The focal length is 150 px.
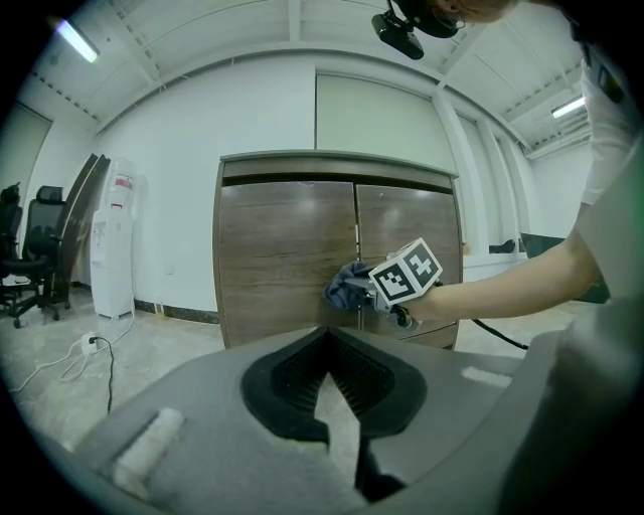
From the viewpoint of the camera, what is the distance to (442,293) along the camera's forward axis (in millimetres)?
199

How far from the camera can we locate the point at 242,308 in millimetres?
350

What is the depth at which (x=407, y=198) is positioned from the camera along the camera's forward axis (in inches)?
15.60

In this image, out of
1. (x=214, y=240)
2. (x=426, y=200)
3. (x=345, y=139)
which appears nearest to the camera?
(x=214, y=240)

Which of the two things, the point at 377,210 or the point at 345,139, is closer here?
the point at 377,210

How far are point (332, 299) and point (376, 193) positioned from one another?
30.2 cm

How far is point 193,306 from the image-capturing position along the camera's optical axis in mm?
821

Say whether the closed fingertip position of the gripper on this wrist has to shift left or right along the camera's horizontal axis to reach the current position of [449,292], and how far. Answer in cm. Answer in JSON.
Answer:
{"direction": "right", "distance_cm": 18.9}

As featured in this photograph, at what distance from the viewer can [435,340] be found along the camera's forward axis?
38.9cm

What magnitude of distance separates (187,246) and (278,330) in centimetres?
95.2

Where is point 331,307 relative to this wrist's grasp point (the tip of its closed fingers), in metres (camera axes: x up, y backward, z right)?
(-0.084, -0.265, 0.012)

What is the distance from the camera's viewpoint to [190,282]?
820 mm

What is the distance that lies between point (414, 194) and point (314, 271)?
36.9 cm

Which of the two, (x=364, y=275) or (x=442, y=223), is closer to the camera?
(x=364, y=275)

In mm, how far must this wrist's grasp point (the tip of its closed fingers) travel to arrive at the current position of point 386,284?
137

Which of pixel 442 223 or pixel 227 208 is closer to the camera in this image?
pixel 227 208

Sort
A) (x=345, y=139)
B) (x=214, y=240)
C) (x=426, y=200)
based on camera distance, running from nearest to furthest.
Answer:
(x=214, y=240), (x=426, y=200), (x=345, y=139)

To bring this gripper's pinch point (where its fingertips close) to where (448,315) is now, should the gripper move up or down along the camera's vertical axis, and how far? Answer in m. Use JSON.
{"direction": "down", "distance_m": 0.045}

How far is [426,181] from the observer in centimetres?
40.3

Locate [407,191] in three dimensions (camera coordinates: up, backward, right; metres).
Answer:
(0.184, -0.397, 0.246)

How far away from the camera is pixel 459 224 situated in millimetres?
413

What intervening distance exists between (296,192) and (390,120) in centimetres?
161.4

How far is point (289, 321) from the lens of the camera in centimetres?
36.4

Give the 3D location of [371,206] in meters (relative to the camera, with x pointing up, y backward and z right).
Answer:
(0.126, -0.386, 0.128)

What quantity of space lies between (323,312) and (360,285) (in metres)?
0.139

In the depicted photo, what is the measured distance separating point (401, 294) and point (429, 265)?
0.059m

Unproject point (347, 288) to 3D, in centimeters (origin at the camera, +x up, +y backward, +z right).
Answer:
(-8.0, -34.3, 5.5)
